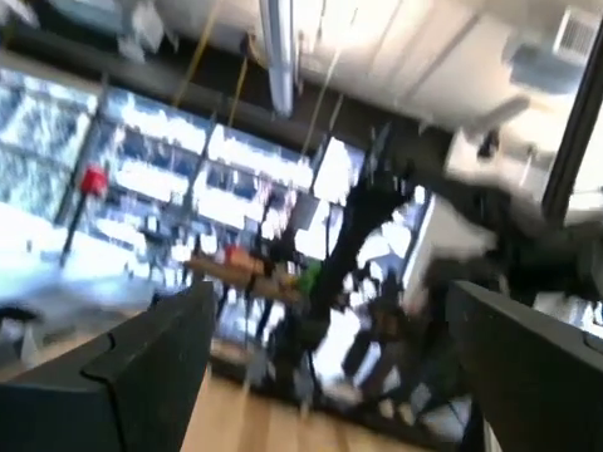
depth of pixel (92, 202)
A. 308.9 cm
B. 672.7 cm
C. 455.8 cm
C
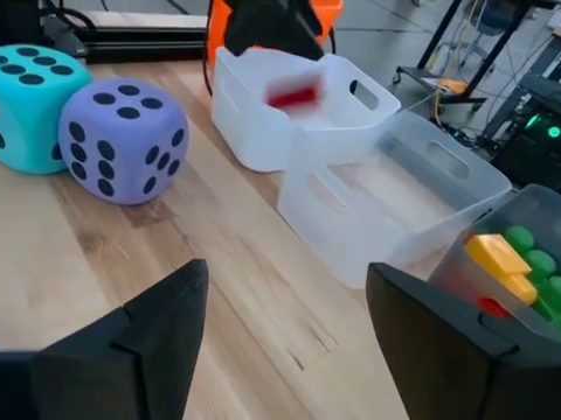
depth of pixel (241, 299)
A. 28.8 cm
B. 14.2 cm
A
